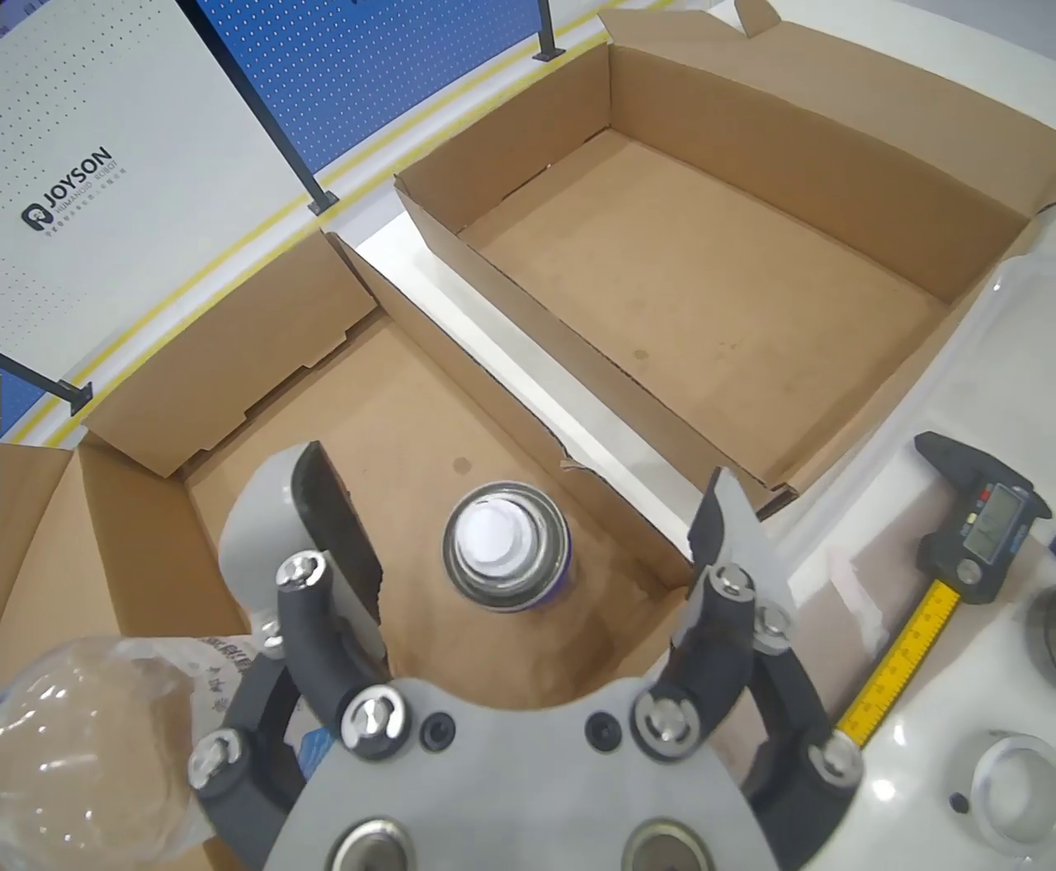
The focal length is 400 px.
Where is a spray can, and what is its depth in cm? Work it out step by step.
Pixel: (507, 539)
Edges: (506, 482), (506, 612)
Apparent size = 612 − 482 = 130 px
Real size ≈ 4.1 cm
Depth = focal length × real size / apparent size = 400 × 4.1 / 130 = 12.6 cm
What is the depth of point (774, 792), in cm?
6.0
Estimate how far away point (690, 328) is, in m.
0.26
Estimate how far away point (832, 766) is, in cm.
6.1
